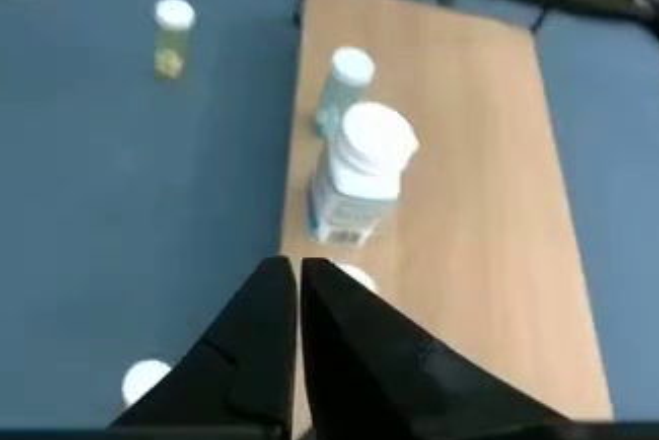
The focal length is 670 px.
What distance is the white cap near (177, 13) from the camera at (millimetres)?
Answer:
Roughly 472 mm.
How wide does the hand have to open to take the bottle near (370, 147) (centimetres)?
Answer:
Around 4.5 cm across.
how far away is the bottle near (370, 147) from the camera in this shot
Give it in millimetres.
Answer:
Roughly 335 mm.
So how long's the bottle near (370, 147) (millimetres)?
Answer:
I'd put the bottle near (370, 147) at 85 mm.
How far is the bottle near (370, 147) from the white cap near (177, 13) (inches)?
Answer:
It's about 8.0 in.
